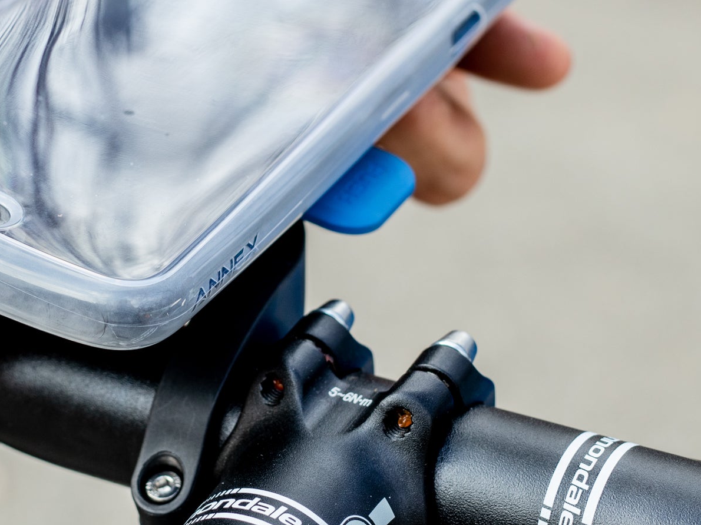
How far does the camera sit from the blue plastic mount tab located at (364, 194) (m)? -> The blue plastic mount tab located at (364, 194) sits 0.330 m from the camera.
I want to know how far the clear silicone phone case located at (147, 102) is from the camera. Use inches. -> From the lens, the clear silicone phone case located at (147, 102) is about 12.8 in away.
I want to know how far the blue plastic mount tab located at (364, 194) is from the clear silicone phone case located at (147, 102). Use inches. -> The distance from the blue plastic mount tab located at (364, 194) to the clear silicone phone case located at (147, 102) is 1.8 in.
